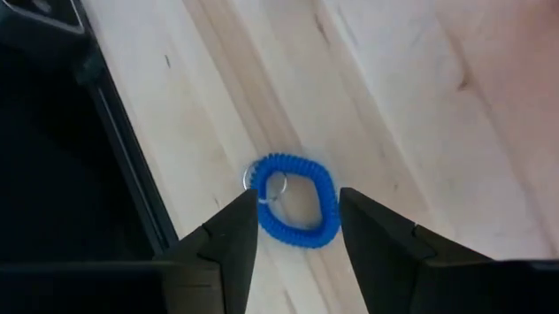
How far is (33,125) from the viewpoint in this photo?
209mm

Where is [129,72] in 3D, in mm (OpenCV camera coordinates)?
(-100, -56, 191)

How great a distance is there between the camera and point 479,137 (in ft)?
0.45

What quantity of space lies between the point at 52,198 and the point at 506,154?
292 mm

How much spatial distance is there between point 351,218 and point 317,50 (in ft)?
0.33

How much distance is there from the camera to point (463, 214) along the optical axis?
0.14m

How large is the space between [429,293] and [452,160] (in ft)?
0.34

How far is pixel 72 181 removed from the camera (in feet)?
0.70

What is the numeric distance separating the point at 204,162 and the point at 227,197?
2.6 cm

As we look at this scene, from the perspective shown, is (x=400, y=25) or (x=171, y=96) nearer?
(x=400, y=25)

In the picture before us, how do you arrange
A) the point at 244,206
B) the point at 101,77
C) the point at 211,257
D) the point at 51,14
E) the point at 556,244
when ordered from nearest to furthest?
the point at 211,257 < the point at 244,206 < the point at 556,244 < the point at 51,14 < the point at 101,77

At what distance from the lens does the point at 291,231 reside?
0.538 feet

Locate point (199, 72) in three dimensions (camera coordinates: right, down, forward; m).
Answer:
(-0.049, -0.053, 0.177)

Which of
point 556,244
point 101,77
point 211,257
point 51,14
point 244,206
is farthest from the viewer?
point 101,77

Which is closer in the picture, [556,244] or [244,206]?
[244,206]

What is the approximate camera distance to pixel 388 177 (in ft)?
0.49

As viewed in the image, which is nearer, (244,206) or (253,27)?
(244,206)

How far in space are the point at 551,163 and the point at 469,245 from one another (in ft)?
0.17

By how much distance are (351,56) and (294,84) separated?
0.03m

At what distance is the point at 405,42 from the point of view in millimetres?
146

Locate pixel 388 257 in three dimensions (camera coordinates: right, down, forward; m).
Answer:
(0.027, 0.025, 0.072)

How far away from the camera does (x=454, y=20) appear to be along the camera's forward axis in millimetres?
140

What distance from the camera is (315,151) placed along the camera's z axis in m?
0.16
